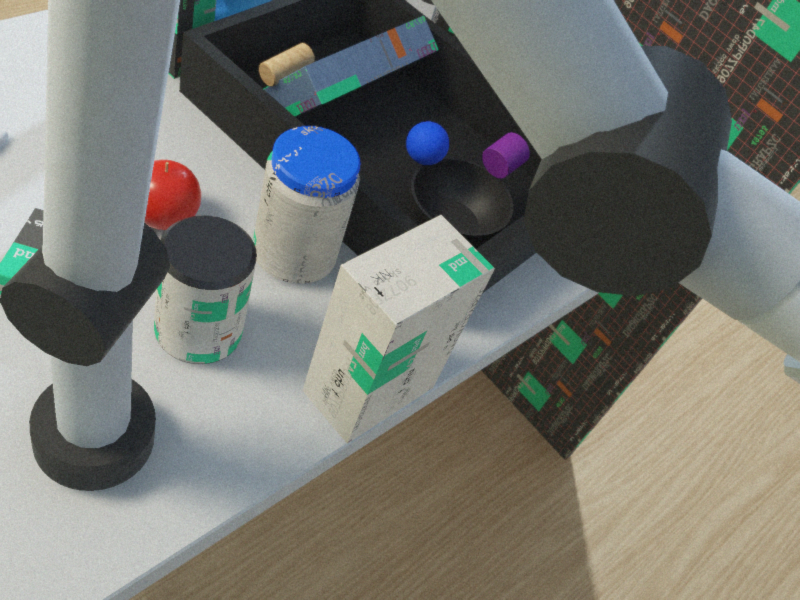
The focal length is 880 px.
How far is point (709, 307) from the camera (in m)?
2.278
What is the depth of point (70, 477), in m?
0.630
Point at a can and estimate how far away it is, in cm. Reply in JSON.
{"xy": [204, 289], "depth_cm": 65.6}
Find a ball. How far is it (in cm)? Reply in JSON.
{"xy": [427, 143], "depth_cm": 86.1}
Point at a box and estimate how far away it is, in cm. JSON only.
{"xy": [353, 67], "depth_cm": 89.8}
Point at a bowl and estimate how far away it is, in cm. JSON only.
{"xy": [462, 198], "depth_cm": 92.6}
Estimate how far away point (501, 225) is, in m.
0.867
